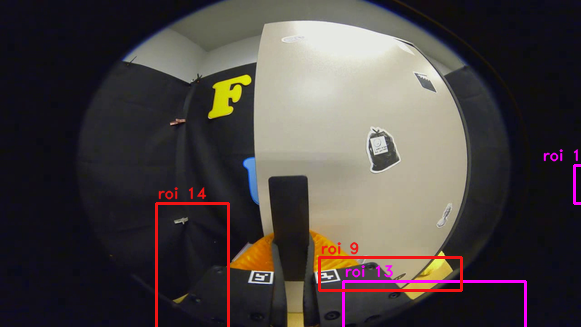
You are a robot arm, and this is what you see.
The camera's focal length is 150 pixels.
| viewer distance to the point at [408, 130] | 14.9 cm |
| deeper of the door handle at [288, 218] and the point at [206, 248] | the point at [206, 248] |
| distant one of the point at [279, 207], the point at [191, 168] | the point at [191, 168] |
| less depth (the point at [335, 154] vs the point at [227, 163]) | the point at [335, 154] |
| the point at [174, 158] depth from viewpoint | 37.3 cm |
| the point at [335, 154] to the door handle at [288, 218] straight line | 9.4 cm |
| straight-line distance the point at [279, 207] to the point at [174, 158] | 46.8 cm |
